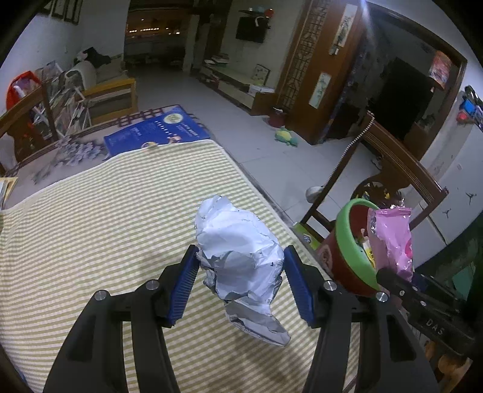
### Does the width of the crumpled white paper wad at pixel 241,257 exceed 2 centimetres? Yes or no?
Yes.

